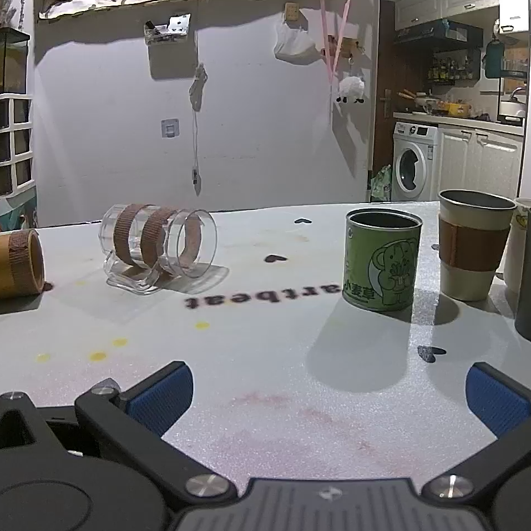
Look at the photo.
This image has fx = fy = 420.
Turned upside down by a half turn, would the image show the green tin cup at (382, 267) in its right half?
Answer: No.
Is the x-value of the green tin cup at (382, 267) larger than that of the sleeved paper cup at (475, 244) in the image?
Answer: No.
